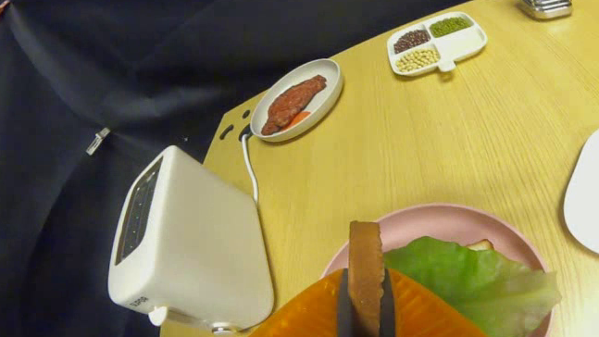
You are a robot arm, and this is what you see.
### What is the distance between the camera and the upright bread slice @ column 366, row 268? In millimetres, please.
Roughly 126 millimetres from the viewpoint.

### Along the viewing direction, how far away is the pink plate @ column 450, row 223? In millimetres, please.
It's 242 millimetres away.

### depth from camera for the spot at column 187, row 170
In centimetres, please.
I'd estimate 32.7 centimetres.

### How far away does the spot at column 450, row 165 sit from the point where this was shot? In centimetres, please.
About 29.3 centimetres.

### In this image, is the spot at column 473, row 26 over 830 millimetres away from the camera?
No

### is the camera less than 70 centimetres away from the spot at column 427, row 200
Yes

